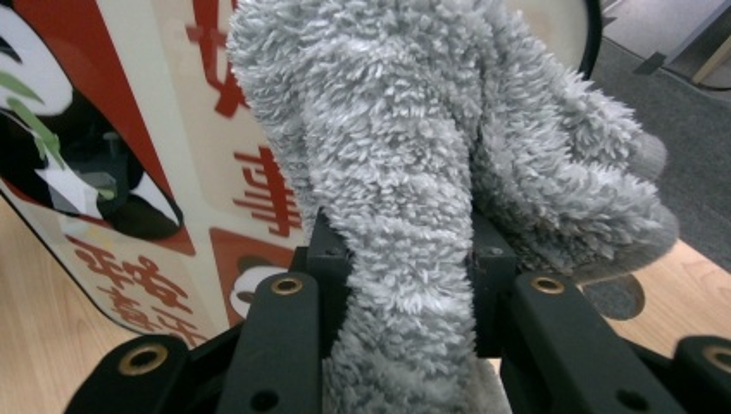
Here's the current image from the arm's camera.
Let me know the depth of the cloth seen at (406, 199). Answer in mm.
Maybe 77 mm.
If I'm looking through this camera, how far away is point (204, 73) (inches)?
I'd say 5.0 in.
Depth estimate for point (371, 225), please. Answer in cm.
I'd say 7.8 cm.
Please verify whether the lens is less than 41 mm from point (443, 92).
Nope.
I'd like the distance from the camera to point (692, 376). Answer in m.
0.056 m or so.
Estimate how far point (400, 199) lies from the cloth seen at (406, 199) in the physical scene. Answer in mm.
About 1 mm apart.
